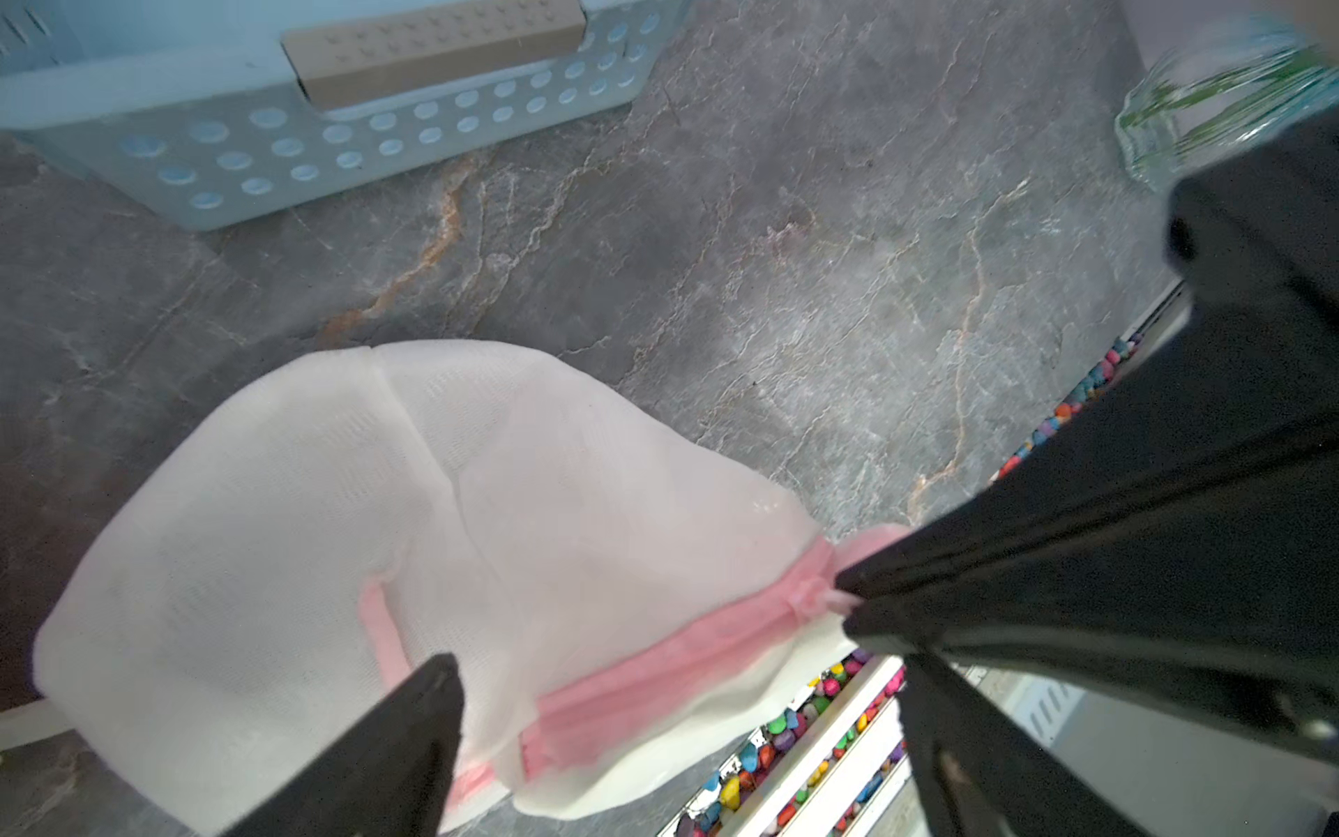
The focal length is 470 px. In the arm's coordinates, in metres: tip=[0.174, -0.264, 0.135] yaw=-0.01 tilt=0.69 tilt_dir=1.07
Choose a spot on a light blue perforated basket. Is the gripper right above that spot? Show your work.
Light blue perforated basket: pixel (155, 97)
Going straight down, the gripper lands at: (574, 570)
Error right in the image ≈ -0.108 m
Error up in the image ≈ 0.115 m
Image right, in the arm's axes = (cos(yaw), sin(yaw)) = (cos(-0.01), sin(-0.01)) = (1.000, -0.010)
Image up, in the arm's axes = (-sin(yaw), cos(yaw)) = (0.010, 1.000)
Move = error right * image right + error up * image up = -0.108 * (1.000, -0.010) + 0.115 * (0.010, 1.000) = (-0.107, 0.116) m
Target = tip + move = (0.174, -0.264) + (-0.107, 0.116) = (0.067, -0.148) m
Distance to move = sqrt((-0.107)^2 + 0.116^2) = 0.158 m
Lined up (within 0.02 m)? 0.158 >= 0.02, so no
